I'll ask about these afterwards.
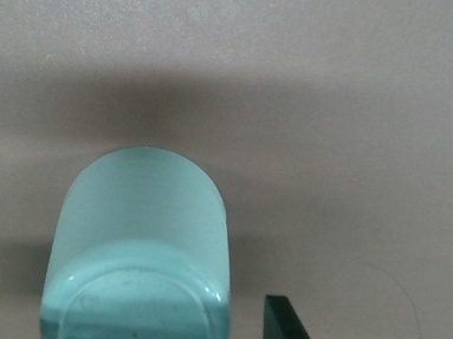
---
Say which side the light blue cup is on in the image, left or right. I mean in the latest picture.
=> Left
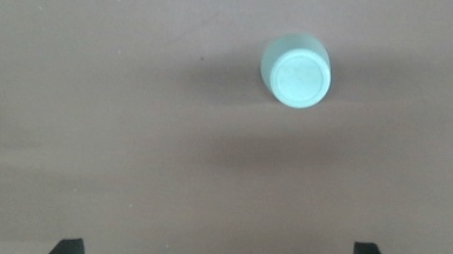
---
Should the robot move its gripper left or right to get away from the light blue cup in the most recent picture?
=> Left
